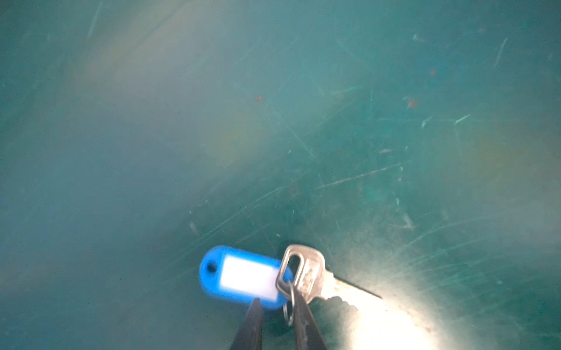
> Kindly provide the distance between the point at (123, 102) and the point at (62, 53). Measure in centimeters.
Just about 5.6 centimeters.
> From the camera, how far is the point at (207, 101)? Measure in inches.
About 4.4 inches from the camera.
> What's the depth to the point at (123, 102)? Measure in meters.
Close to 0.119 meters.
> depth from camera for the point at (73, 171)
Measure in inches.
Close to 4.7 inches.
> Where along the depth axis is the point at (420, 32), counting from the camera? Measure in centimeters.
The camera is 10.3 centimeters from the point at (420, 32).
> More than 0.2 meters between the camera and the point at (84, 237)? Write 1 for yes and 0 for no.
0
